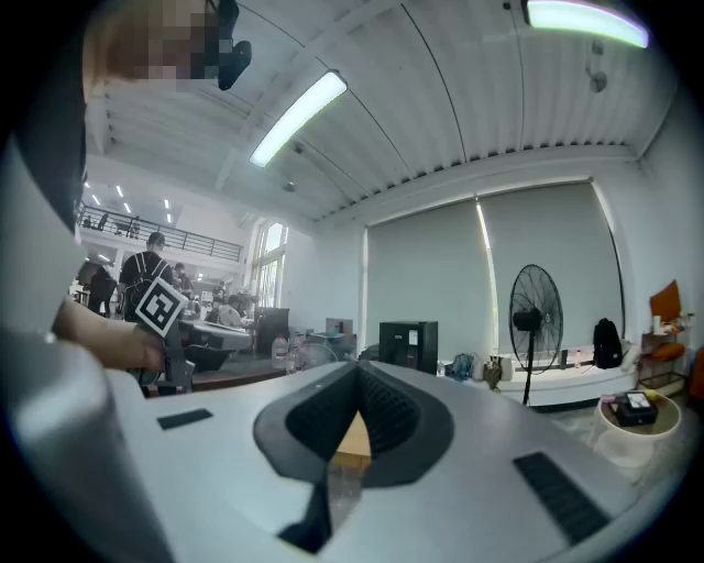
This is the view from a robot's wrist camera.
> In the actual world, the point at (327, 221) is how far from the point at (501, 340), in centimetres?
337.4 centimetres.
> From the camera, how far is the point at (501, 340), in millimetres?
1490 millimetres.
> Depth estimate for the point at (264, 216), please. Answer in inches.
97.9 inches.
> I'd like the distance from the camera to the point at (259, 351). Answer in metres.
2.621 metres.
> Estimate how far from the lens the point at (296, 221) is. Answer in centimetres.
298.4 centimetres.
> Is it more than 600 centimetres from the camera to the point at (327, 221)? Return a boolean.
False
